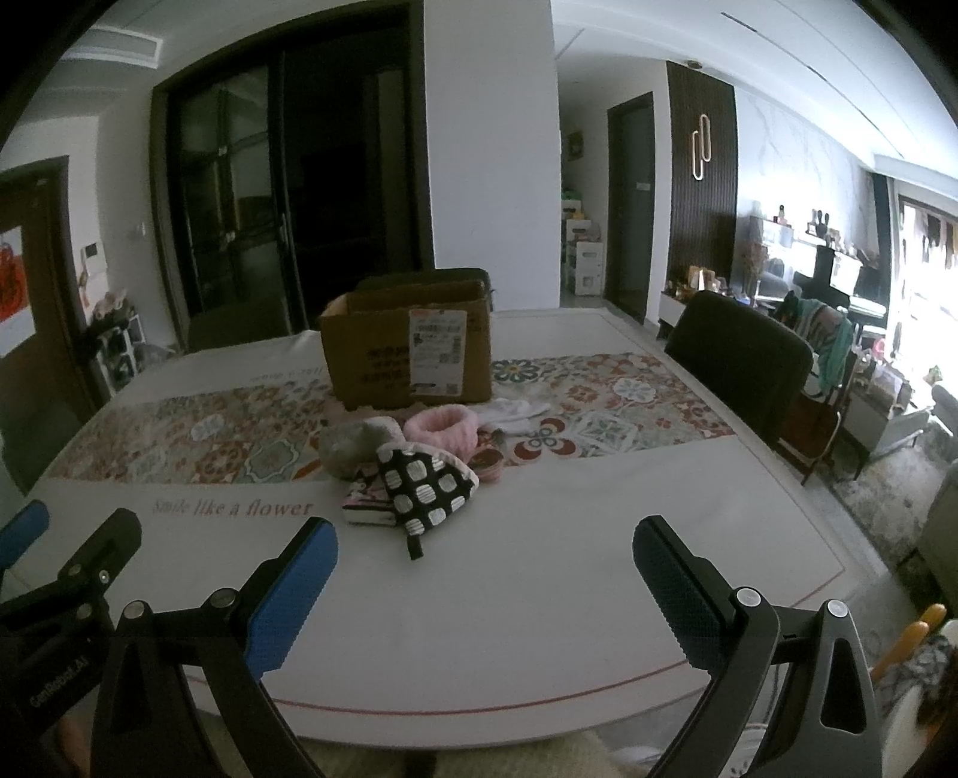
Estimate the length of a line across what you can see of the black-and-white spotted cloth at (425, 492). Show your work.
Real span ≈ 8.6 cm
Opposite edges: (393, 504), (475, 474)
Span in pixels = √((475 − 393)² + (504 − 474)²) = 87 px
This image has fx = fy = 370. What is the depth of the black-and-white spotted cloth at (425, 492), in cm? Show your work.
Distance = focal length × real span ÷ span in pixels = 370 × 8.6 ÷ 87 = 36.6 cm
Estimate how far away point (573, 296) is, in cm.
369.1
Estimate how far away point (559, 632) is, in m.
0.248
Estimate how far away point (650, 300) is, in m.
2.789
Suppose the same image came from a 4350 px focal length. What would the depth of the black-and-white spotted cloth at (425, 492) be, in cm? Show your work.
Distance = focal length × real span ÷ span in pixels = 4350 × 8.6 ÷ 87 = 430.0 cm
